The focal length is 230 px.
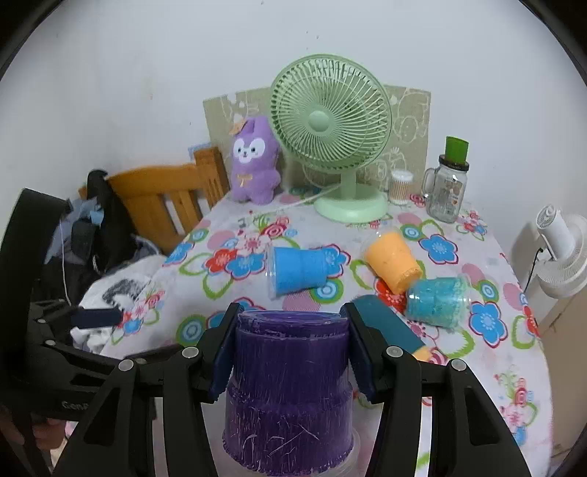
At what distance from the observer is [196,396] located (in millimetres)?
60

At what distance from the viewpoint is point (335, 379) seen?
3.24 inches

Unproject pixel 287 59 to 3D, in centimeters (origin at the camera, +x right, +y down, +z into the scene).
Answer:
(-1.1, -45.7, 39.5)

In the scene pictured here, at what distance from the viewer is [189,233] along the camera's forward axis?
1.600 feet

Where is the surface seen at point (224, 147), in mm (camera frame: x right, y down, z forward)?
(-194, -298, 584)

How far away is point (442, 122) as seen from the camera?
0.40 m

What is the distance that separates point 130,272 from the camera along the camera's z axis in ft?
1.85

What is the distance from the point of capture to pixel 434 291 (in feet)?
0.74

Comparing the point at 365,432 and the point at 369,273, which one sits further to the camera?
the point at 369,273

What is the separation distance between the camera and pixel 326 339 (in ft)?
0.27

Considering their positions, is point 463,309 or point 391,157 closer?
point 463,309

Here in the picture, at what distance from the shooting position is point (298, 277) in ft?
0.96

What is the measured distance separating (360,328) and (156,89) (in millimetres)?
809

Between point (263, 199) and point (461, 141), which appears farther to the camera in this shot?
point (263, 199)

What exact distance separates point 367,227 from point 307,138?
20.9 centimetres

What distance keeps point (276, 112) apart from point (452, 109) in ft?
1.42

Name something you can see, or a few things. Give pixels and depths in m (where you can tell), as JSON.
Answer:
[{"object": "desk", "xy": [514, 367]}, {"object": "purple plush toy", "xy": [255, 161], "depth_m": 0.497}, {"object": "glass jar", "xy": [446, 195]}, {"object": "orange cup", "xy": [393, 262], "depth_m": 0.284}, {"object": "light blue cup", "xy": [438, 301], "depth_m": 0.218}, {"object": "green fan", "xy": [330, 136], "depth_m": 0.315}]

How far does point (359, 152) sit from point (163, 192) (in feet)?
2.19
